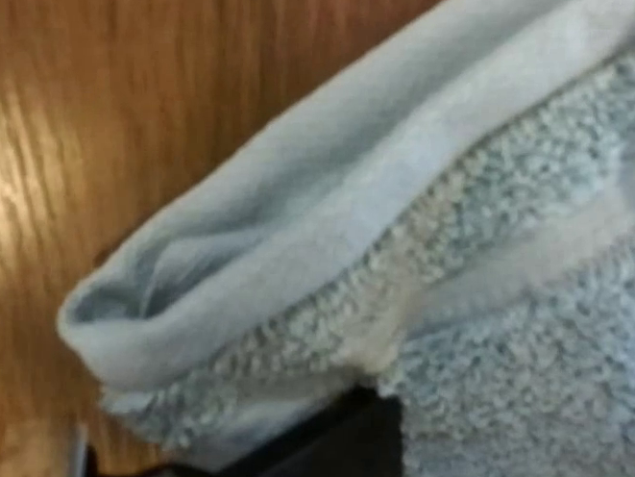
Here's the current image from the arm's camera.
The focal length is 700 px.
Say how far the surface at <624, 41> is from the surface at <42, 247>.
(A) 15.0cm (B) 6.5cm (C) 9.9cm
C
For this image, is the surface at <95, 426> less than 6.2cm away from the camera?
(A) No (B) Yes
A
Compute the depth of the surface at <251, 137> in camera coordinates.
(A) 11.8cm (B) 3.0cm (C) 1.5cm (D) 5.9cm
A
